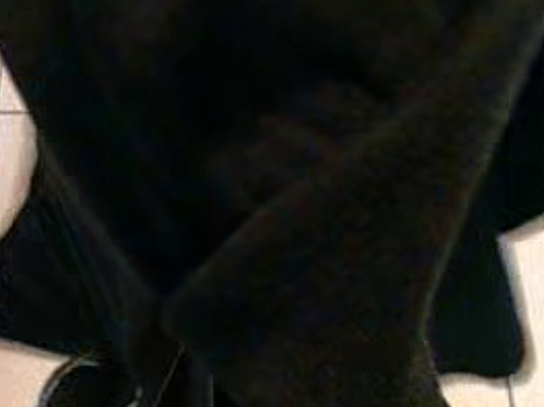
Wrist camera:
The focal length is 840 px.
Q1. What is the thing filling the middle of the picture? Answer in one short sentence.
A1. It looks like a piece of very dark, folded fabric.

Q2. distance camera the spot at [234, 312]
Use inches. Format: JSON
A2. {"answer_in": 2.5}

Q3. If you measured straight from the spot at [321, 139] to the spot at [137, 236] with a ruler, what would you get in inches? Format: JSON
A3. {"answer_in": 0.8}

Q4. Estimate how far from the lens the point near [255, 94] is. Use inches. Format: JSON
A4. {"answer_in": 2.9}

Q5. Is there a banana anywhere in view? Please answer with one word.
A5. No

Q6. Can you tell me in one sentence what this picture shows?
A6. It shows a blurry close view of dark, nearly black cloth with folds, over a pale tiled surface that peeks out at the edges.

